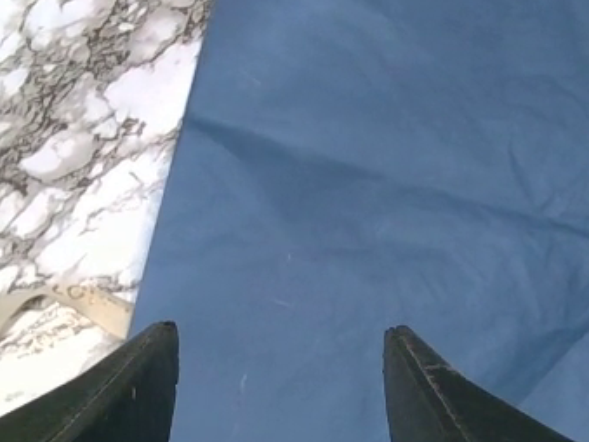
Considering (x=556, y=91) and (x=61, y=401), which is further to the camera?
(x=556, y=91)

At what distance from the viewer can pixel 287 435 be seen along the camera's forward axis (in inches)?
15.03

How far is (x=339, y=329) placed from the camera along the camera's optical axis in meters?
0.399

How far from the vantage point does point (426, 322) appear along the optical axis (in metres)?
0.413

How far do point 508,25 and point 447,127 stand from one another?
8.8 centimetres

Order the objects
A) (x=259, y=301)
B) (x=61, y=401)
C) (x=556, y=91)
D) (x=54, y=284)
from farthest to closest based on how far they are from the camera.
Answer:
(x=556, y=91)
(x=259, y=301)
(x=54, y=284)
(x=61, y=401)

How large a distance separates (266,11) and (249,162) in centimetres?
9.5

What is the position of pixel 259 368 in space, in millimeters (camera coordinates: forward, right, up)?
(384, -20, -84)

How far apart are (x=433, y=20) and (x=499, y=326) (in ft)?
0.660

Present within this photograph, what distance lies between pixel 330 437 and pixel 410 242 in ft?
0.414

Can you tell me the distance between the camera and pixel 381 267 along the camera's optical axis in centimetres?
41.1

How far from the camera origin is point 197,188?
391 mm

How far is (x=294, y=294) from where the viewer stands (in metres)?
0.395

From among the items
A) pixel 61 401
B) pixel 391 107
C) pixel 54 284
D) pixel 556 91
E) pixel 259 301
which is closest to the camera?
pixel 61 401

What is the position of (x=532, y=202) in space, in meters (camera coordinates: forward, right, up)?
(0.443, 0.156, 0.012)

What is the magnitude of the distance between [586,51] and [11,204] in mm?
385

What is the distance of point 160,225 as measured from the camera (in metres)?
0.383

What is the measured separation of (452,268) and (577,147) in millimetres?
127

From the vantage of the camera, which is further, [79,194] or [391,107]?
[391,107]

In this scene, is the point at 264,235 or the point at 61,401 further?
the point at 264,235

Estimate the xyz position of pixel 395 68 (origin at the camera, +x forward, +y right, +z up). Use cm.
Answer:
(43.4, 6.4, 9.6)

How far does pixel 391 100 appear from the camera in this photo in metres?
0.430

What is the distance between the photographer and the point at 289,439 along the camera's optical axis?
1.252 ft
